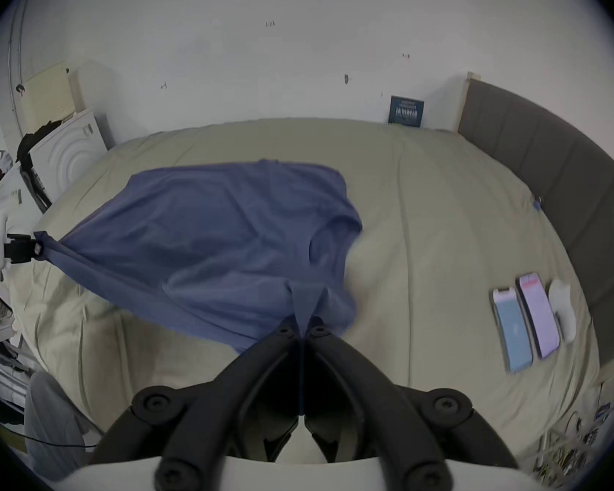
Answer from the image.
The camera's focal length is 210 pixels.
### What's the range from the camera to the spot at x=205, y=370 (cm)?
20.6cm

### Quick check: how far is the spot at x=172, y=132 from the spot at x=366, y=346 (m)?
1.187m

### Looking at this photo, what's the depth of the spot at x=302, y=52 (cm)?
65.4cm

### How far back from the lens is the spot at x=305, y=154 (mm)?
531mm

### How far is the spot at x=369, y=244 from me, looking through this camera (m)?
0.324m

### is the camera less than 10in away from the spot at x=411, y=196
no

